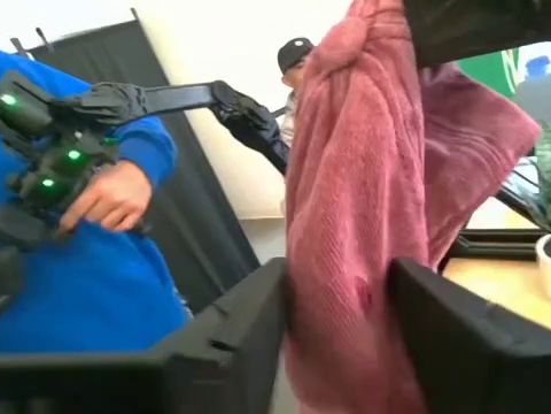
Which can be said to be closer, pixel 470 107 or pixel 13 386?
pixel 13 386

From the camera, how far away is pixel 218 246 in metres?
2.36

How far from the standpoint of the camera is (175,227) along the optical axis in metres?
2.12

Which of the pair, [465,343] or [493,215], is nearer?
[465,343]

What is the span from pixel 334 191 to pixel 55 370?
7.8 cm

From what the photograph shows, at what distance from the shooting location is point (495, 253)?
65.2 centimetres

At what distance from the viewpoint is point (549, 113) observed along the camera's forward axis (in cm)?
90.8

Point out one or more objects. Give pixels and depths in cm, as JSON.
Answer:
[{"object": "hanging pink fabric", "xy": [355, 219], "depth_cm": 10.3}]

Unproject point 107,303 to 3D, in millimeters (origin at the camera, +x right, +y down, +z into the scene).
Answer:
(-293, 168, 678)

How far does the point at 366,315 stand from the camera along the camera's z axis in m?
0.10

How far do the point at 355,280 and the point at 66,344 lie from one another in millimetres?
675

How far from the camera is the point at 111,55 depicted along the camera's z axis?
6.104ft

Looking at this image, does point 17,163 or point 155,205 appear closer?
point 17,163

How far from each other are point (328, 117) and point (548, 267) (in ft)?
1.81

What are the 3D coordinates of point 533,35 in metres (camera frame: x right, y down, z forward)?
(0.088, -0.059, 0.119)

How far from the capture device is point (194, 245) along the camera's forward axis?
7.232ft

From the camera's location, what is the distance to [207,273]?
2.27 meters

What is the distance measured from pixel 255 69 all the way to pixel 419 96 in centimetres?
272.4
